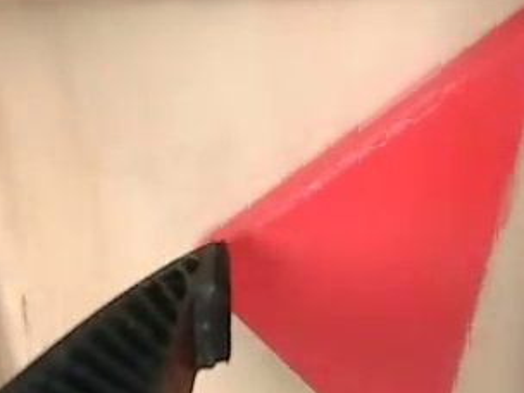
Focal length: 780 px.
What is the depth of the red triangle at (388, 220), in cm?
13.1
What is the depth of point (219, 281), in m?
0.11
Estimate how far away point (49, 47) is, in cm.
11.7
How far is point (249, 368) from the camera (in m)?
0.15
